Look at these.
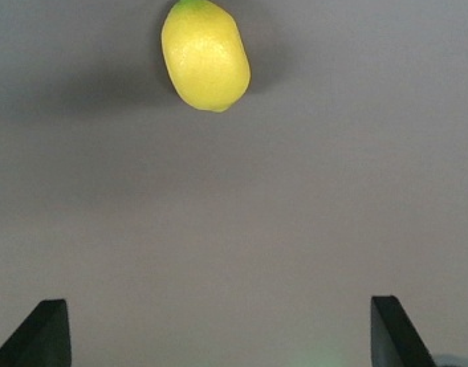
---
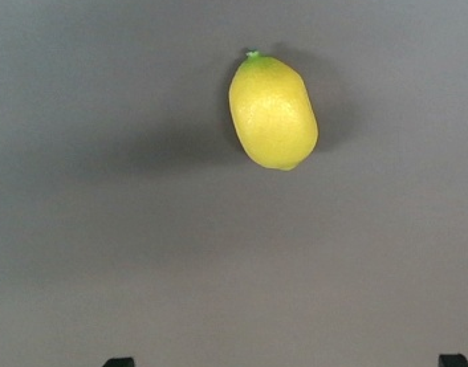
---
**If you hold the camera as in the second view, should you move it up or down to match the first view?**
down

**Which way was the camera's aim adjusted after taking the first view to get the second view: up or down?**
up

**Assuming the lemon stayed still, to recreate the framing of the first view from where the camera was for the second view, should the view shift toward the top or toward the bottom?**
toward the bottom

